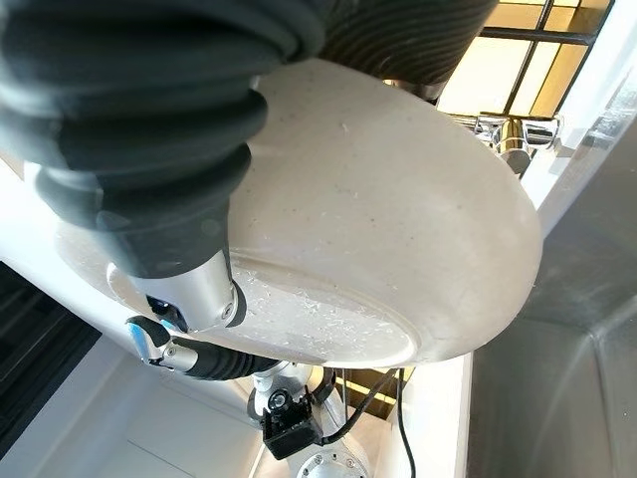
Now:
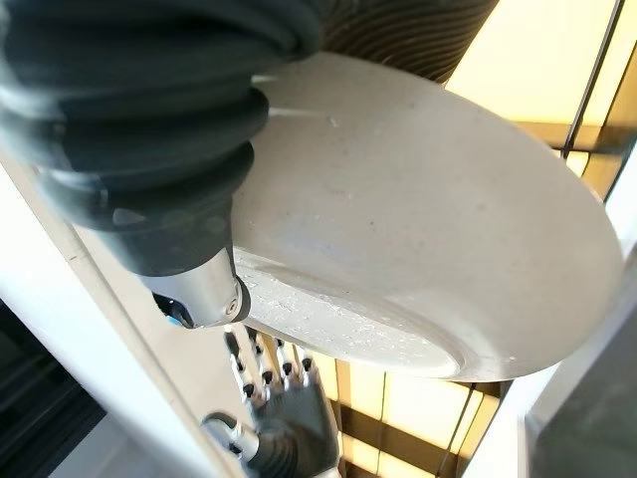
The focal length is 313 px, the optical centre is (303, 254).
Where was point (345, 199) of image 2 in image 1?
moved
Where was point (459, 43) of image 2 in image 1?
on the gripper
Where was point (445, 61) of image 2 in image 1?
on the gripper
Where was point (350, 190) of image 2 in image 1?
moved
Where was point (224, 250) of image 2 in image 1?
on the gripper
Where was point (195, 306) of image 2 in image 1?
on the gripper
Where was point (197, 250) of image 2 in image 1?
on the gripper
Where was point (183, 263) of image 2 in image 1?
on the gripper
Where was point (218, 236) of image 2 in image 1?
on the gripper
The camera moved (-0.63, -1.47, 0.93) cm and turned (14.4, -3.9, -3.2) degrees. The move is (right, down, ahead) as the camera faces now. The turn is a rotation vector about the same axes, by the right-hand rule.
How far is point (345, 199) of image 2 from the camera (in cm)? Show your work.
Match in image 1: it moved, so can't triangulate
Depth: about 7.9 cm
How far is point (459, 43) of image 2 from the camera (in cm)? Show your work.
Match in image 1: it moves with the camera, so can't triangulate
Depth: about 7.7 cm
